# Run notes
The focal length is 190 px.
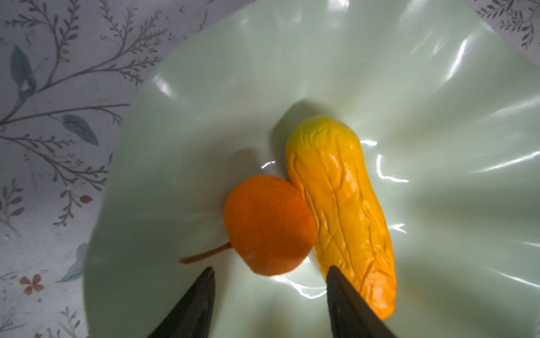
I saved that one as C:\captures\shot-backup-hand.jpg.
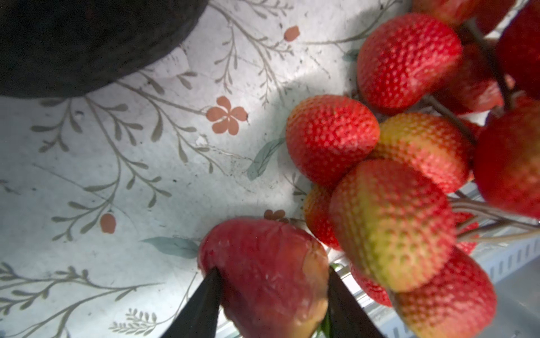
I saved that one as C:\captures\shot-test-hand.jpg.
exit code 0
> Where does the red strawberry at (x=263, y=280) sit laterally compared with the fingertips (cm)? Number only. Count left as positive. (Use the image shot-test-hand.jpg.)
0.2
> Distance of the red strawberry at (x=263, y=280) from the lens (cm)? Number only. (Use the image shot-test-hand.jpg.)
7.9
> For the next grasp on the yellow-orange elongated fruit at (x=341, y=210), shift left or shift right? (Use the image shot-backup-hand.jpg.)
right
